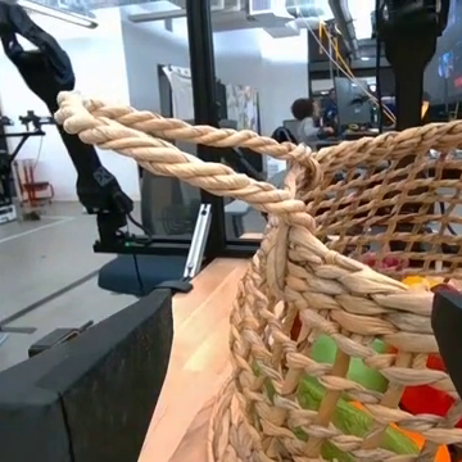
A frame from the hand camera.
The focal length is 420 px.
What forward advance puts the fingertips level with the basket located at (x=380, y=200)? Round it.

27 cm.

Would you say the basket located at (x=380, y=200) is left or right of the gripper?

Right.

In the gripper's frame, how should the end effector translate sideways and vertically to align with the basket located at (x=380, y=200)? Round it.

Right: 9 cm, down: 5 cm.

